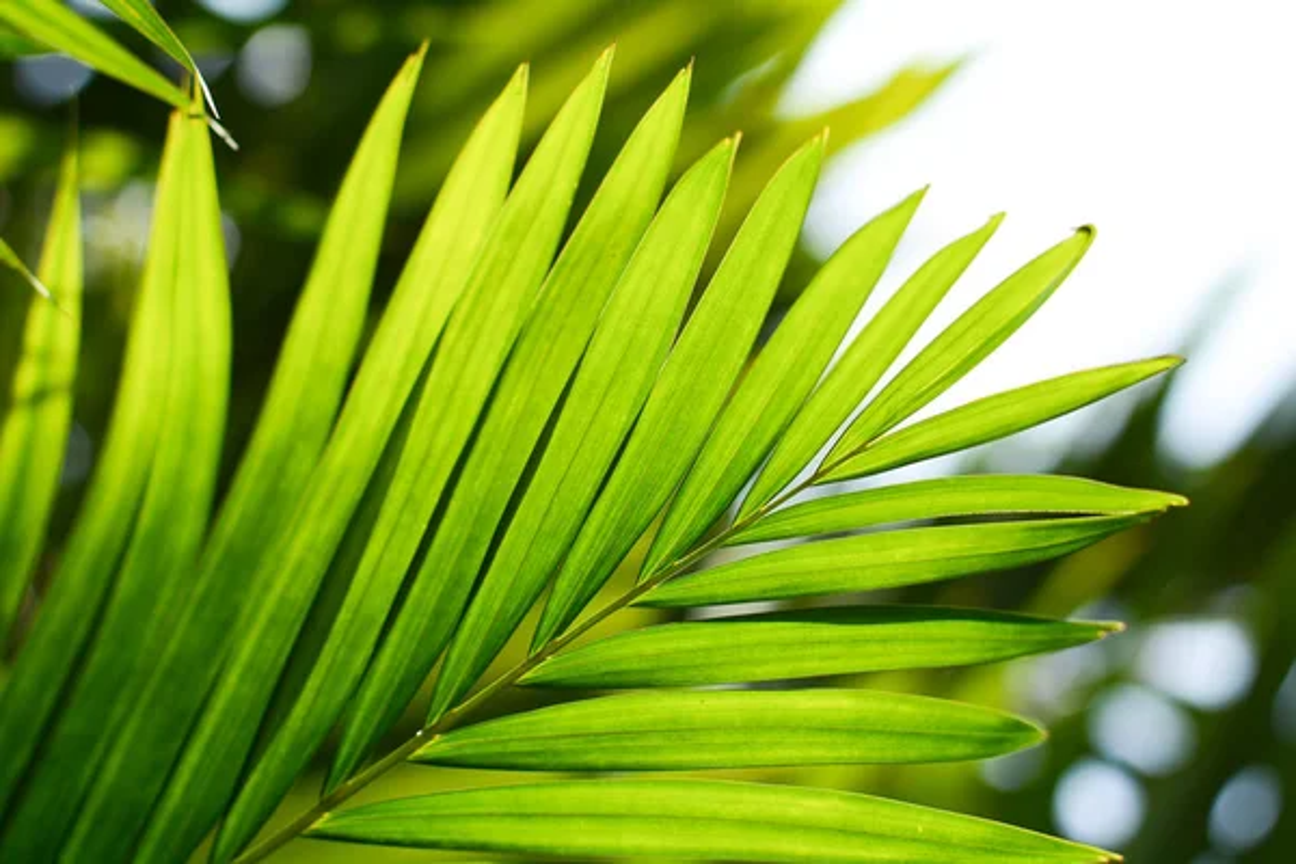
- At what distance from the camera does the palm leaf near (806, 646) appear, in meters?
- Its depth is about 0.410 m.
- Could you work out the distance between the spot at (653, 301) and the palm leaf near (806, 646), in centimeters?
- Looks like 12.0 cm.
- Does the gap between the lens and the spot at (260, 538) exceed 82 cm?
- no
